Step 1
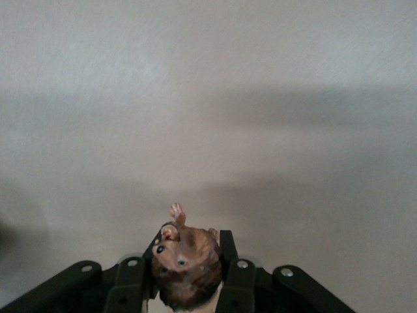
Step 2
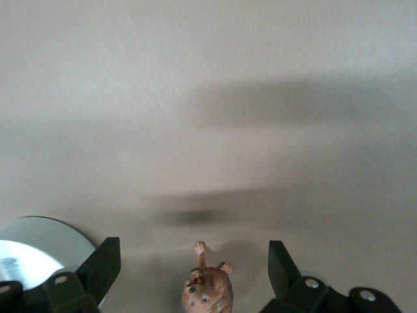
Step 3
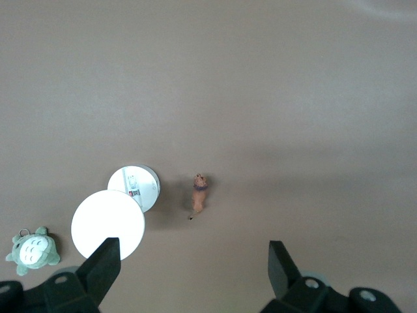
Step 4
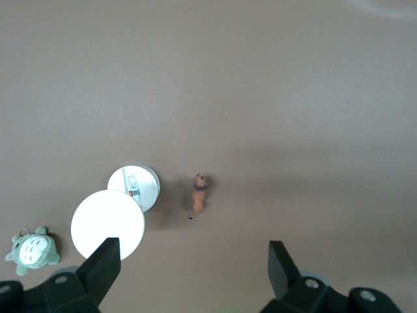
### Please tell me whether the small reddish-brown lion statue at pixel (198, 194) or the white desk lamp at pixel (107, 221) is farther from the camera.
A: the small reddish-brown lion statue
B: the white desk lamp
A

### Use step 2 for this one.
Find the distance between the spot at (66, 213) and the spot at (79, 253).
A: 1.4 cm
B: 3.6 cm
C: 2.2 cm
B

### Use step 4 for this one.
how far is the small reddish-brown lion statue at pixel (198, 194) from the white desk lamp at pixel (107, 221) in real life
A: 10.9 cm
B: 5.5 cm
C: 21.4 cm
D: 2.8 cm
C

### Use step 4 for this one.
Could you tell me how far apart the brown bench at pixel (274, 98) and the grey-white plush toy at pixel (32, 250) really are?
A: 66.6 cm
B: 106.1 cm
A

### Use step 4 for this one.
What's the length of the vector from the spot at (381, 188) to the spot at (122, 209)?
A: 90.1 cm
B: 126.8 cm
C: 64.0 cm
C

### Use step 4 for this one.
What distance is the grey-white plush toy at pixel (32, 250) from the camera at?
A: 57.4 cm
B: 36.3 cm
A

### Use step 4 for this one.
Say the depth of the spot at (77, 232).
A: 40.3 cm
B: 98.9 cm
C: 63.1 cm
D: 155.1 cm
A

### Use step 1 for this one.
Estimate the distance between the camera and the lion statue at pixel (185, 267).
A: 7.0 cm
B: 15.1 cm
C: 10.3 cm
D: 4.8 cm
C

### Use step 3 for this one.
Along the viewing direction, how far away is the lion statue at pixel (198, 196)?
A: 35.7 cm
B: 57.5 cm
B

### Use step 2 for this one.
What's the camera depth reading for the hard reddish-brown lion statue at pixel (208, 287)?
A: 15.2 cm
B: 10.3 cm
A

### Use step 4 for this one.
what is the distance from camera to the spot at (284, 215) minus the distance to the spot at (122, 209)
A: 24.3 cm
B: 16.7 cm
A

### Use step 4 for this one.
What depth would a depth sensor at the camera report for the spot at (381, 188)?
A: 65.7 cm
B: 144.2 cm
A

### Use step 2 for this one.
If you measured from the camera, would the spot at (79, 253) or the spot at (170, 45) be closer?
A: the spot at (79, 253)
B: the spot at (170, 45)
B

